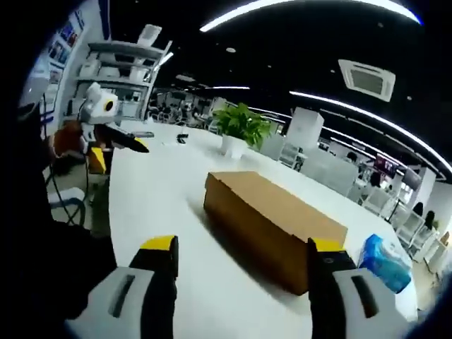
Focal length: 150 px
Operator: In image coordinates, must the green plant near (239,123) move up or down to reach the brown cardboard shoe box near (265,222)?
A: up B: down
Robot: B
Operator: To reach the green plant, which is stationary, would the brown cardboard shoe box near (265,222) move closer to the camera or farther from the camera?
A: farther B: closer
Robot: A
